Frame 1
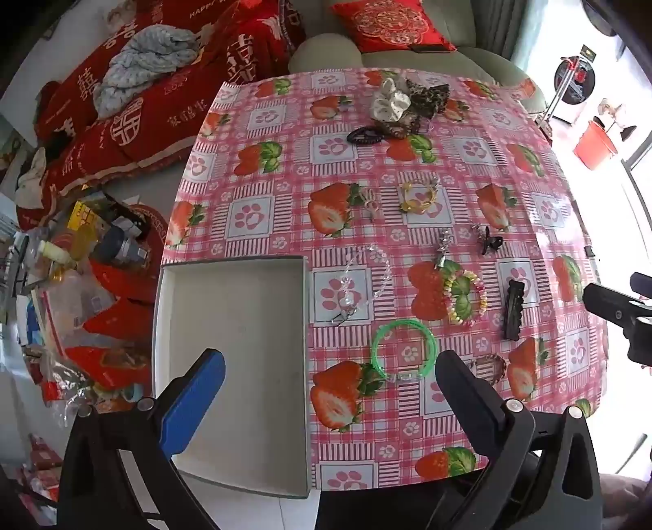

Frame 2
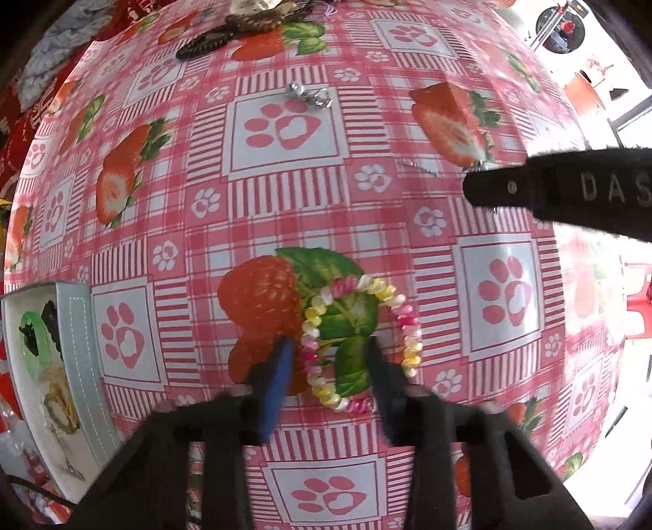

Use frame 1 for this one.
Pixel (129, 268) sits 508 mm from the camera.
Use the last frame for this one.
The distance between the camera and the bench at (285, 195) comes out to 132 mm.
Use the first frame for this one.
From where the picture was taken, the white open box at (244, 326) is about 297 mm away.
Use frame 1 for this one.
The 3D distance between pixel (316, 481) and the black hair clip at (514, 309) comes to 339 mm.
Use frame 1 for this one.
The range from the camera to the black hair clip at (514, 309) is 266 mm.
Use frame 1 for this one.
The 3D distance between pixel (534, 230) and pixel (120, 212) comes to 909 mm.
